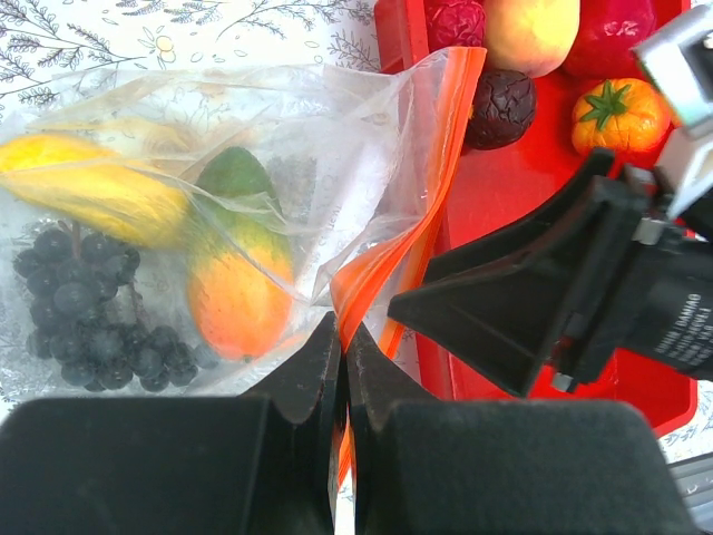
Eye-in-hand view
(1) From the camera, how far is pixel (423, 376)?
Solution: It's 37.8 centimeters away.
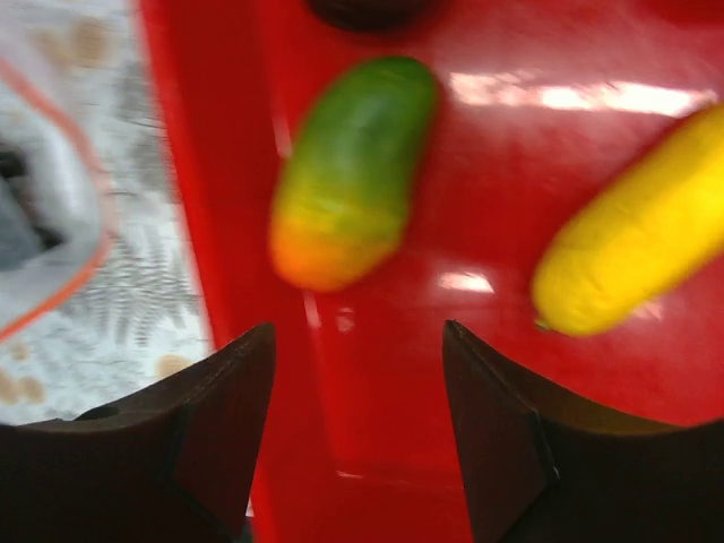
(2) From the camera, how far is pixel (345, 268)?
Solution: It's 21.2 centimeters away.
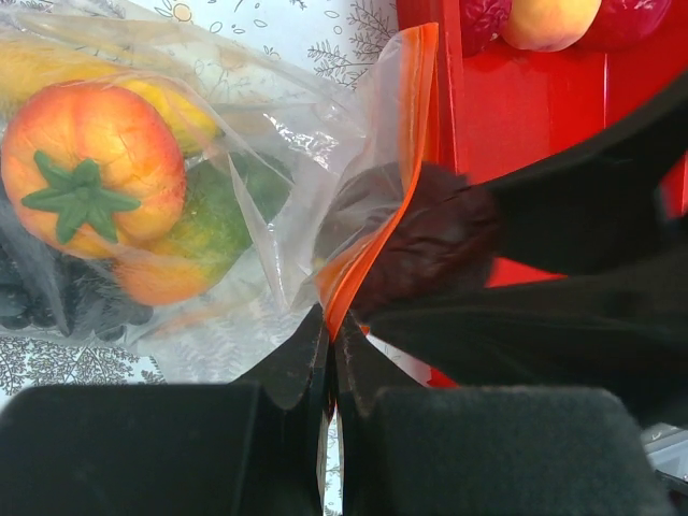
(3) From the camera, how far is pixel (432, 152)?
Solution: It's 30.2 centimeters away.
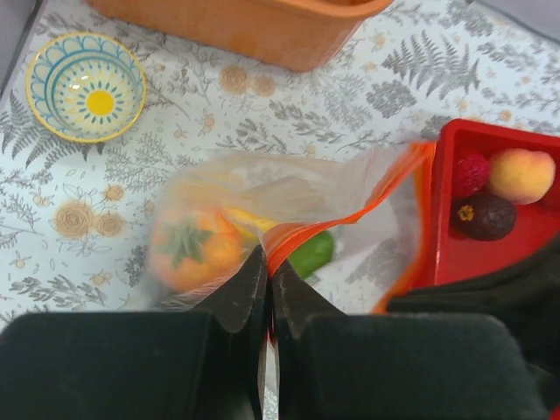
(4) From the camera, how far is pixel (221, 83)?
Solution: It's 44.7 centimeters away.
